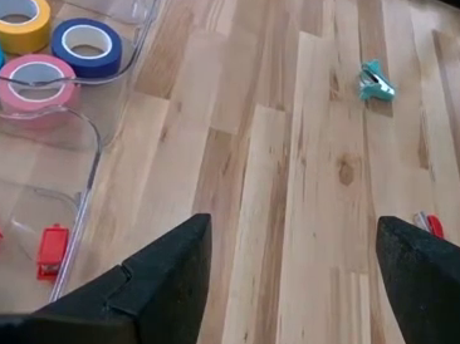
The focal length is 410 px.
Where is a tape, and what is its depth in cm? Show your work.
Position in the image: (79, 33)
Edge pixels: (52, 48), (122, 48)
Size in the image = 122 − 52 = 70 px
Actual size ≈ 6.1 cm
Distance from the camera = focal length × actual size ÷ size in the image = 410 × 6.1 ÷ 70 = 35.7 cm
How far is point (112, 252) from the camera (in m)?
0.326
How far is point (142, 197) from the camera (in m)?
0.357
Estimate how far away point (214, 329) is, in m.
0.323
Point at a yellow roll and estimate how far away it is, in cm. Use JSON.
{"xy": [1, 1], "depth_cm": 37.4}
